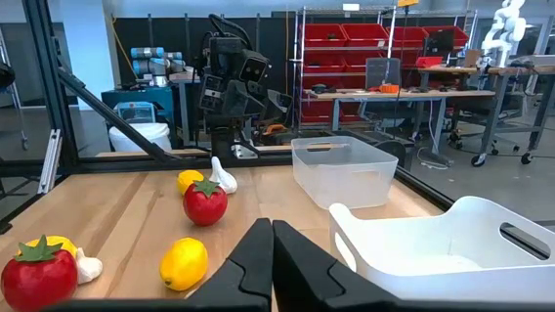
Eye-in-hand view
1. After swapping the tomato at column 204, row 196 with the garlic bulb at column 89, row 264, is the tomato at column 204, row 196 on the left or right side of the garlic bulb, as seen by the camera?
left
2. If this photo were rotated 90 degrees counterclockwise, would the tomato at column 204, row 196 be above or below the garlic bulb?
above
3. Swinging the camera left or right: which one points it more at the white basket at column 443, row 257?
right
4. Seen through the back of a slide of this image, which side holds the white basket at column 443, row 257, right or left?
left
